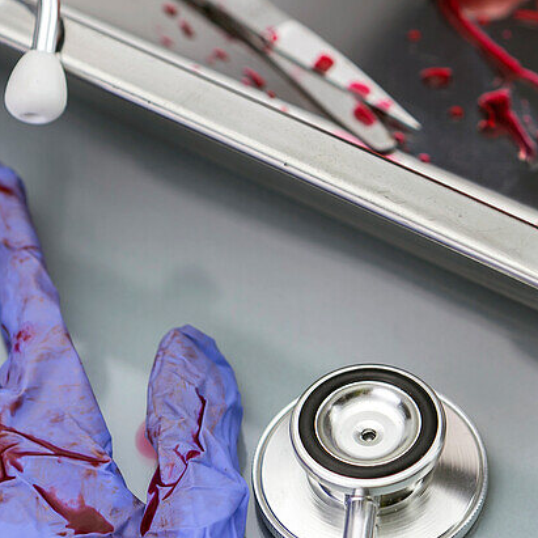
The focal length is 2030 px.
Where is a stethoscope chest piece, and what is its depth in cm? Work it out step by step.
Location: (371, 471)
Opposite edges: (253, 471), (486, 467)
Apparent size = sqrt((486 - 253)^2 + (471 - 467)^2) = 233 px
Physical size ≈ 4.5 cm
Distance = focal length * physical size / apparent size = 2030 * 4.5 / 233 = 39.2 cm
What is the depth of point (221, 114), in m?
0.419
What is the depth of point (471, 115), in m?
0.465
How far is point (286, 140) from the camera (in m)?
0.415
